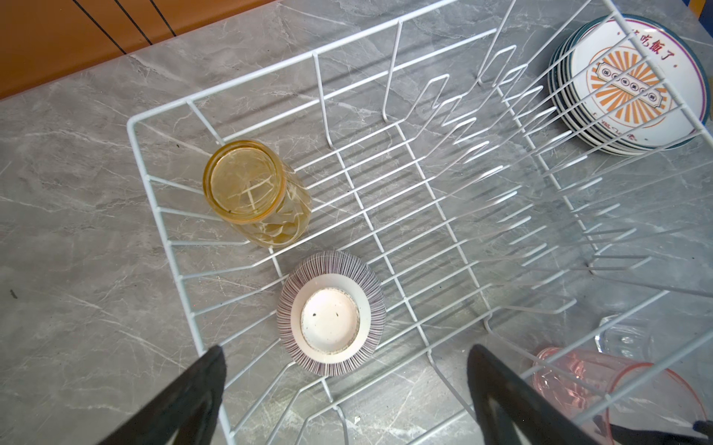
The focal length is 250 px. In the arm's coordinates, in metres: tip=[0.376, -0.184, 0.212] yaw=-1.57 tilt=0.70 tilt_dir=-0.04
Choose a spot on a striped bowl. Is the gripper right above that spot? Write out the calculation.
Striped bowl: at (331, 312)
Going straight down, the gripper lands at: (340, 318)
Gap right in the picture ≈ -0.008 m
Gap up in the picture ≈ 0.005 m
Picture right, in the arm's axes = (cos(yaw), sin(yaw)) = (cos(-1.57), sin(-1.57)) = (0.001, -1.000)
Picture up, in the arm's axes = (-sin(yaw), cos(yaw)) = (1.000, 0.001)
Move = gap right * picture right + gap up * picture up = -0.008 * (0.001, -1.000) + 0.005 * (1.000, 0.001) = (0.005, 0.008) m
Goal = tip + move = (0.376, -0.184) + (0.005, 0.008) = (0.381, -0.176) m
Distance to move = sqrt(0.005^2 + 0.008^2) = 0.009 m
Lined up (within 0.02 m)? 0.009 < 0.02, so yes
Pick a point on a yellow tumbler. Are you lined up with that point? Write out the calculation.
Yellow tumbler: at (254, 193)
Going straight down, the gripper lands at: (340, 318)
Gap right in the picture ≈ -0.067 m
Gap up in the picture ≈ 0.090 m
Picture right, in the arm's axes = (cos(yaw), sin(yaw)) = (cos(-1.57), sin(-1.57)) = (0.001, -1.000)
Picture up, in the arm's axes = (-sin(yaw), cos(yaw)) = (1.000, 0.001)
Move = gap right * picture right + gap up * picture up = -0.067 * (0.001, -1.000) + 0.090 * (1.000, 0.001) = (0.090, 0.067) m
Goal = tip + move = (0.376, -0.184) + (0.090, 0.067) = (0.466, -0.117) m
Distance to move = sqrt(0.090^2 + 0.067^2) = 0.112 m
Lined up (within 0.02 m)? 0.112 >= 0.02, so no
